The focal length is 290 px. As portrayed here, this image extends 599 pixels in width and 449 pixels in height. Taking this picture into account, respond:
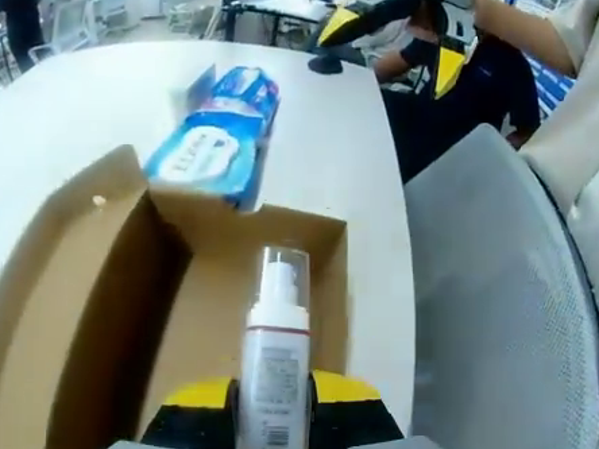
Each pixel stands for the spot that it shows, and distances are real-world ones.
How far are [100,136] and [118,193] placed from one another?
0.24 metres

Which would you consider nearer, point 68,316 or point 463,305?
point 68,316

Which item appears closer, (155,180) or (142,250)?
(142,250)

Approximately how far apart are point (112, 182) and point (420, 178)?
0.37 meters

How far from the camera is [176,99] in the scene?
353mm

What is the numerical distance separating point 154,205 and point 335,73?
57.7cm

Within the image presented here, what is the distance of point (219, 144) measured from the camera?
1.039 ft

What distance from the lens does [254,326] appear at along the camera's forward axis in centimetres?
11.4

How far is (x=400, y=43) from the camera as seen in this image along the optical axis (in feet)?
4.70

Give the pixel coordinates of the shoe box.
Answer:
[73, 320]

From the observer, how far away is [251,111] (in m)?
0.37

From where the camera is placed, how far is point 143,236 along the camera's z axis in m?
0.19

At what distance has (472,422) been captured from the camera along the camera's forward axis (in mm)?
182

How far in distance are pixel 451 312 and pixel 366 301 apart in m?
0.12

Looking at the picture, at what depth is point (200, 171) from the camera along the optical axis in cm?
28.3

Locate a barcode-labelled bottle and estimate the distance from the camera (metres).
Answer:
(274,387), 0.095 metres

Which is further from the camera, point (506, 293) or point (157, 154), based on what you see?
point (157, 154)

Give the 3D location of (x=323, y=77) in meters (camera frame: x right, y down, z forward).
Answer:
(0.059, -0.333, 0.584)

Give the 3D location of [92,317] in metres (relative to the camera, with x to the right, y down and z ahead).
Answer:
(-0.127, 0.055, 0.135)
